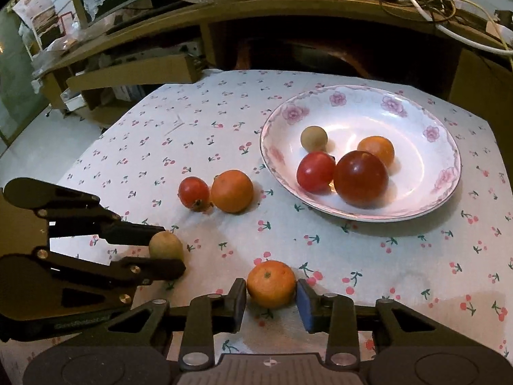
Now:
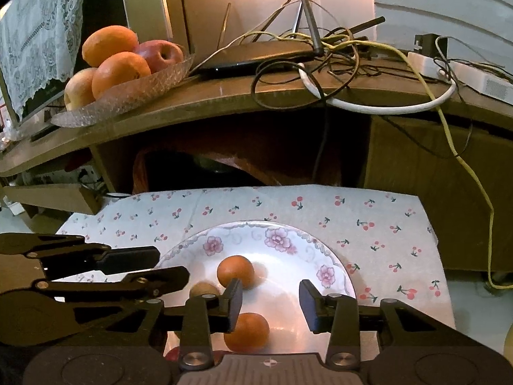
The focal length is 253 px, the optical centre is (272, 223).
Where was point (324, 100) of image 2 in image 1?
[434, 23]
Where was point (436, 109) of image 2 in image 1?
[509, 58]
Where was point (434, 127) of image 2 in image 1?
[505, 70]
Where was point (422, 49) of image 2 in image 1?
[500, 21]
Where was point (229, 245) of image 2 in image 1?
[350, 102]
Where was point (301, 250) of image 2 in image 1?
[411, 115]
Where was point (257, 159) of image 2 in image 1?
[362, 60]
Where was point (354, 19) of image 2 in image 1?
out of view
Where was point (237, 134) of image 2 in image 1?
[345, 39]
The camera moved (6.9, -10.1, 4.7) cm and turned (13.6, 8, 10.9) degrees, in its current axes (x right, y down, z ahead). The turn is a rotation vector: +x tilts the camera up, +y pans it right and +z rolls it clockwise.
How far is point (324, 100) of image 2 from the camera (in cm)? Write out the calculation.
In image 1: (434, 23)
Lens distortion: too large to triangulate
Depth by eye: about 20.4 cm
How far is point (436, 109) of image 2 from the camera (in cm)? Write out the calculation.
In image 1: (509, 58)
Lens distortion: too large to triangulate
Depth by eye: about 19.4 cm
